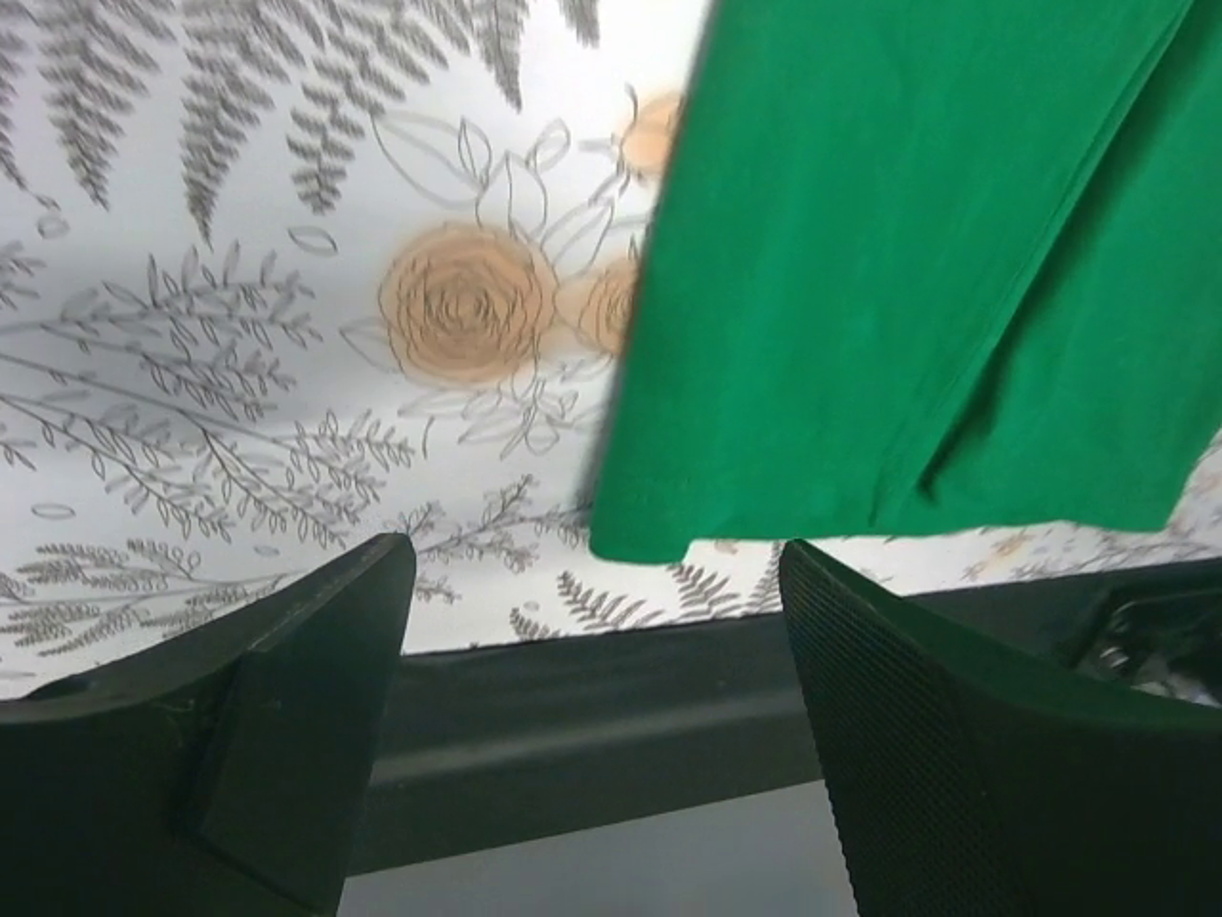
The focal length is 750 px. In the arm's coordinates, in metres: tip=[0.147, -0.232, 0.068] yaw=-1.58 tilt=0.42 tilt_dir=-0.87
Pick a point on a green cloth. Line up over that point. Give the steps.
Green cloth: pixel (930, 300)
Spot straight below the gripper: (522, 417)
Error right in the picture ≈ 0.113 m
Error up in the picture ≈ 0.021 m
Picture right, in the arm's axes = (cos(yaw), sin(yaw)) = (cos(-1.58), sin(-1.58)) = (-0.009, -1.000)
Picture up, in the arm's axes = (-sin(yaw), cos(yaw)) = (1.000, -0.009)
Move = error right · picture right + error up · picture up = 0.113 · (-0.009, -1.000) + 0.021 · (1.000, -0.009) = (0.020, -0.113) m
New position = tip + move = (0.147, -0.232) + (0.020, -0.113) = (0.167, -0.345) m
Length of the move = √(0.020² + (-0.113)²) = 0.115 m
Lined up before the move (within 0.02 m)? 0.115 ≥ 0.02, so no
